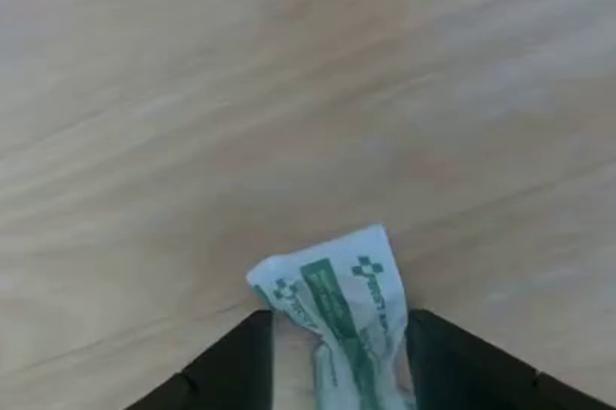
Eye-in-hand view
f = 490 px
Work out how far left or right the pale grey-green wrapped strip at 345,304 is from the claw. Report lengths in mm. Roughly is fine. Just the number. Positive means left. -1
